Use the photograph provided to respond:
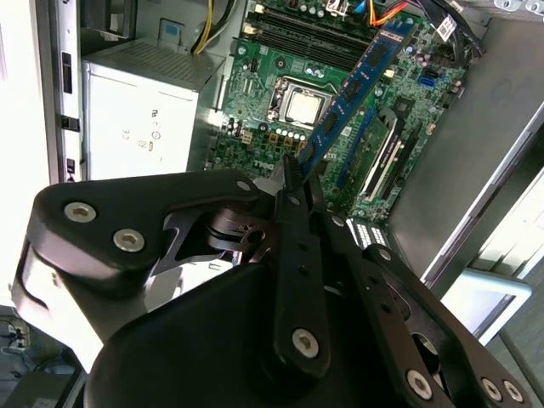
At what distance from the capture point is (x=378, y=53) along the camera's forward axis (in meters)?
0.150

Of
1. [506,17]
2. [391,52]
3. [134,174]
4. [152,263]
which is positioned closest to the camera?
[152,263]

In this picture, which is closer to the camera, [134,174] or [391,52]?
[391,52]

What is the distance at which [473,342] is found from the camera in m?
0.093

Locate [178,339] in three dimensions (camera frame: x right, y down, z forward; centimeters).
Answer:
(-1.8, 2.6, 6.4)

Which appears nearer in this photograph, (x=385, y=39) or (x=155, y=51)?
(x=385, y=39)

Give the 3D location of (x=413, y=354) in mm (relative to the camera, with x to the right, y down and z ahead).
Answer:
(32, 34, 75)

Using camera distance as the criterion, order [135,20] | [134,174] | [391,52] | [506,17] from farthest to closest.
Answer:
[135,20], [506,17], [134,174], [391,52]

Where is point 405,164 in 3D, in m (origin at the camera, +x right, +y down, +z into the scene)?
(0.166, -0.046, 0.416)

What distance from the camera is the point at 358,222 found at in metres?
0.456

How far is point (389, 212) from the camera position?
45.6 cm

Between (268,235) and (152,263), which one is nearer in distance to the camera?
(152,263)

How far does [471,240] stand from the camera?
0.933 ft

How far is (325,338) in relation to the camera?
71mm

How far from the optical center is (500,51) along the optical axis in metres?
0.315

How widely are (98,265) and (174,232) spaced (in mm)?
30

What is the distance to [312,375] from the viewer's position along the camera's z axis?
62 millimetres

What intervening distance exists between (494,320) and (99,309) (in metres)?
0.648

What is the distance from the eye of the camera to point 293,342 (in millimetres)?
67

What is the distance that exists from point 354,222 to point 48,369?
2.482m

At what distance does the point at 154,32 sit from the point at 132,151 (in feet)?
0.555

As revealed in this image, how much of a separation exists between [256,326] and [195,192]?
0.046 m

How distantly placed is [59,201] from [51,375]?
103.93 inches
